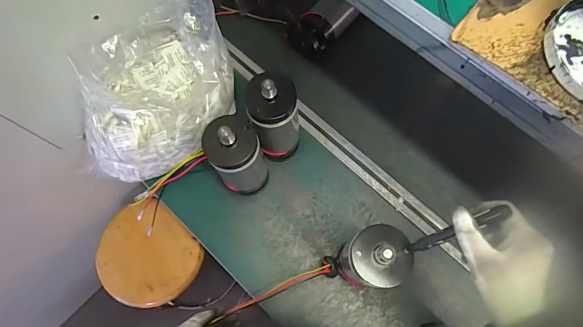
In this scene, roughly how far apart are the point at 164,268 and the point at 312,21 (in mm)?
714

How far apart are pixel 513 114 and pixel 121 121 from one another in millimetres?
570

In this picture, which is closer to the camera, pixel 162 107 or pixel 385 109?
pixel 162 107

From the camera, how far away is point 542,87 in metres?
0.325

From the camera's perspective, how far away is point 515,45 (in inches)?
13.36

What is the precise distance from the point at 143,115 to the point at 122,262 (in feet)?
1.769

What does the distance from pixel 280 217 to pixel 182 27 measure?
0.397 metres

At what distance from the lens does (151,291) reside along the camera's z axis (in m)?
0.969

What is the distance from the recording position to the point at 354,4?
1.421 feet

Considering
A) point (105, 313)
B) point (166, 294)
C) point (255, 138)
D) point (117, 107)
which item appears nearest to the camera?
point (255, 138)

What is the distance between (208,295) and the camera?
1.399m

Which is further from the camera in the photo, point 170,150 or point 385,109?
point 385,109

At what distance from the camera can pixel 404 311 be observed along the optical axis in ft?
2.248

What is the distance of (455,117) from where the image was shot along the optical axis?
0.755 meters

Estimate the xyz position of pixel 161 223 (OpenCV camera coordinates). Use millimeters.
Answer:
(-332, 154, 946)

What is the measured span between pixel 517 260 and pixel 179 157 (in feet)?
1.789

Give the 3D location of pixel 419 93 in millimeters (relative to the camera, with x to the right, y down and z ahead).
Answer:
(270, -148, 779)

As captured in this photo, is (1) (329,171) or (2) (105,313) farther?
(2) (105,313)

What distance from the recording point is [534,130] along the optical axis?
0.372 m

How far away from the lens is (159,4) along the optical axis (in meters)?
0.655

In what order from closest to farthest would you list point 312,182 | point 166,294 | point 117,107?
1. point 117,107
2. point 312,182
3. point 166,294

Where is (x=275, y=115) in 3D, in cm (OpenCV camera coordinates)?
(-2.4, -7.3, 56.4)

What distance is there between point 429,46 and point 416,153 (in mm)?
382
